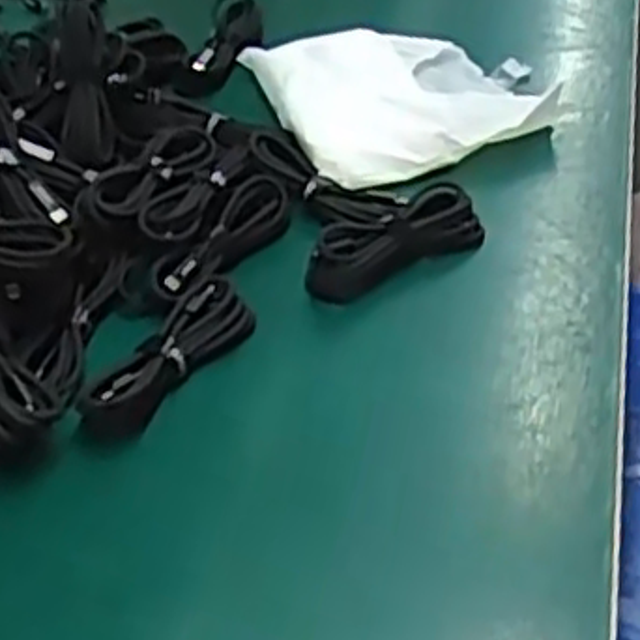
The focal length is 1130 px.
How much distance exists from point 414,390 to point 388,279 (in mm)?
79

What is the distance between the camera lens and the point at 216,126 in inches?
29.43

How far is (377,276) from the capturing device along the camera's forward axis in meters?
0.622

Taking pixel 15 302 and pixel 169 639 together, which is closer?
pixel 169 639

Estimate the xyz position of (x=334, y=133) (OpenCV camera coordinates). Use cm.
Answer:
(0.9, -11.8, 71.3)

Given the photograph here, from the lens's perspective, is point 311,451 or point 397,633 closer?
point 397,633

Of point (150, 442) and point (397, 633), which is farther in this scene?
point (150, 442)

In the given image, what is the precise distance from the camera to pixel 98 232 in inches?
24.54

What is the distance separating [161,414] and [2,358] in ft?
0.258

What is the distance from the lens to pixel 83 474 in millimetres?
534

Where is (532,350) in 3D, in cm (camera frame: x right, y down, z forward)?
(11.2, 1.6, 59.0)

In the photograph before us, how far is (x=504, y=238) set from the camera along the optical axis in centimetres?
66.8

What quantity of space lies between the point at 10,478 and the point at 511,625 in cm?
23.8

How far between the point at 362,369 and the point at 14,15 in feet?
1.633

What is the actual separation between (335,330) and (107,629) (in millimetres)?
210

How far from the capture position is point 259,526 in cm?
51.1

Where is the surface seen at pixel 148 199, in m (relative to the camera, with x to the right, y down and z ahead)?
(-0.096, -0.068, 0.646)

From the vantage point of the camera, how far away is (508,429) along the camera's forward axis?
0.543 metres

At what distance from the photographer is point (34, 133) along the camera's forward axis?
2.176 ft

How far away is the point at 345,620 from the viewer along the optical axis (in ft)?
1.541

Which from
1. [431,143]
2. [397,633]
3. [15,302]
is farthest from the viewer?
[431,143]

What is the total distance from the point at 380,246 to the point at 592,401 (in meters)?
0.146

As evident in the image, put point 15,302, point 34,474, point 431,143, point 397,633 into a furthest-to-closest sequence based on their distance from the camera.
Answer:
point 431,143 → point 15,302 → point 34,474 → point 397,633
